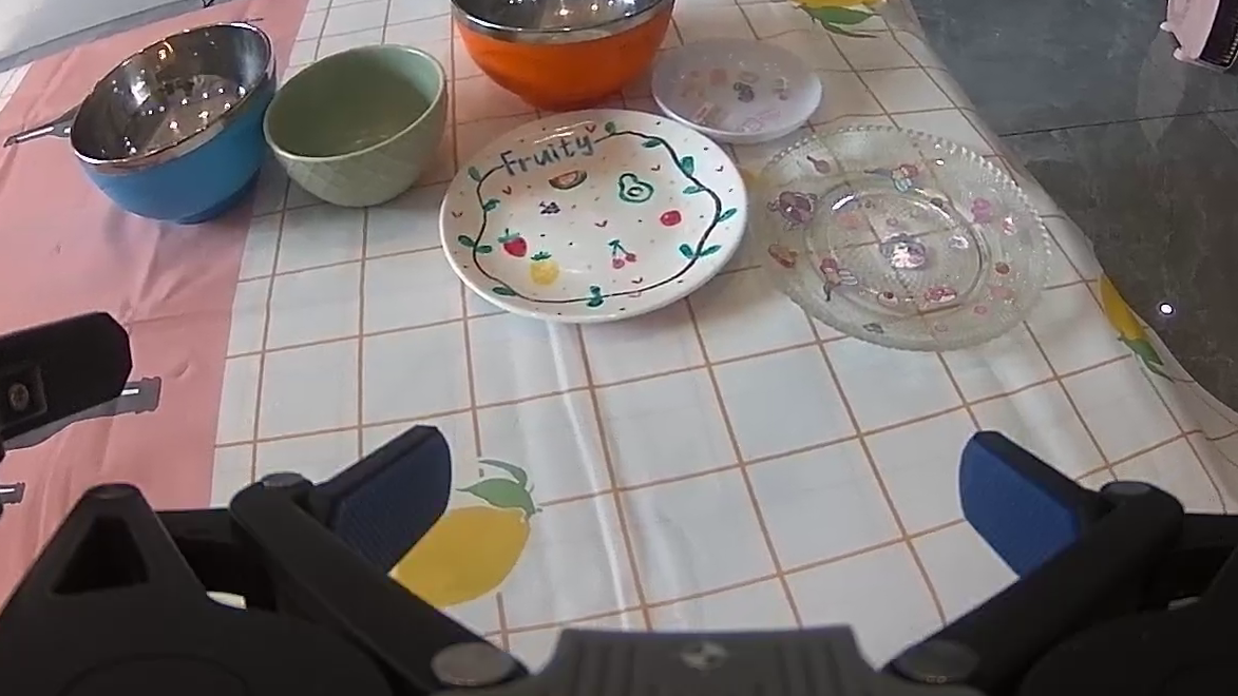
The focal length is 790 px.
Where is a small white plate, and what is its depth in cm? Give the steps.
Pixel: (738, 89)
Edge pixels: (650, 92), (821, 92)
Span in pixels = 821 - 650 = 171 px
True span ≈ 9.9 cm
Distance = focal length · true span / span in pixels = 790 · 9.9 / 171 = 45.7 cm
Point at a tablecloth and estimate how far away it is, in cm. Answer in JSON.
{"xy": [722, 424], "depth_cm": 30.9}
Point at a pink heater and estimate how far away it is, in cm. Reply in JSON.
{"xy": [1210, 15], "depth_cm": 122.5}
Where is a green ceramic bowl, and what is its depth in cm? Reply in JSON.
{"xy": [358, 123], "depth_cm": 40.1}
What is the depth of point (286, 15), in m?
0.526
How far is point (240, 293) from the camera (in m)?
0.340
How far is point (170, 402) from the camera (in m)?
0.294
